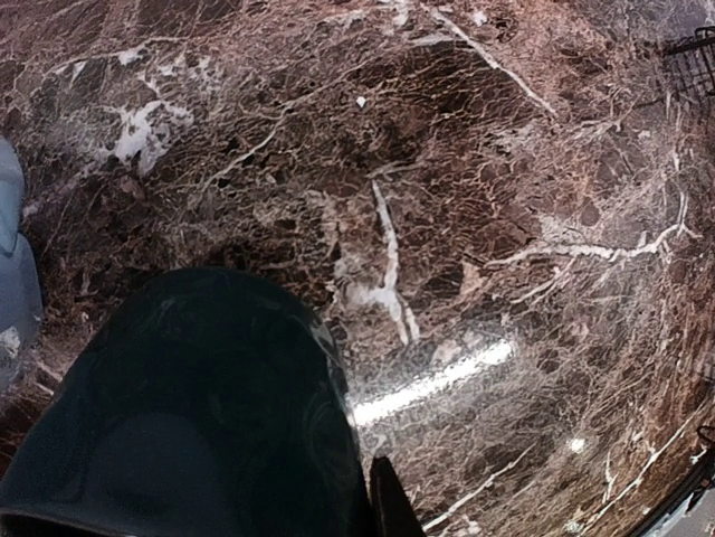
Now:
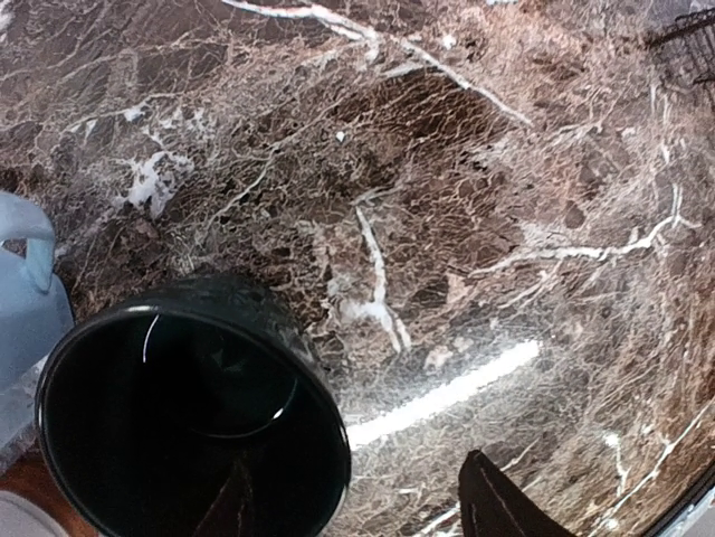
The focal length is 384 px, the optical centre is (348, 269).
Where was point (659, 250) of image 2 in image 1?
[664, 256]
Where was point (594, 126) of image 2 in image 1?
[614, 125]
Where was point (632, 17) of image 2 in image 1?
[653, 22]
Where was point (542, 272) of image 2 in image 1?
[555, 268]
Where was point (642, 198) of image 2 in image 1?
[653, 203]
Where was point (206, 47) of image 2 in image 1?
out of view
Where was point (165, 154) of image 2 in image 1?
[161, 104]
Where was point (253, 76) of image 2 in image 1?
[269, 27]
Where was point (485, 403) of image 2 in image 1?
[488, 403]
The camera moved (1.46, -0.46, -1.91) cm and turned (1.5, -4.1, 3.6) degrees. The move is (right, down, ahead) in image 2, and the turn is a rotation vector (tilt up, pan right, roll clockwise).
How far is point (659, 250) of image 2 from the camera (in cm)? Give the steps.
Same point in image 1: (664, 256)
Lens distortion: too large to triangulate
Depth ≈ 20.7 cm
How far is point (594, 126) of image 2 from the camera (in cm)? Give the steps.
Same point in image 1: (614, 125)
Lens distortion: too large to triangulate
Depth ≈ 18.6 cm
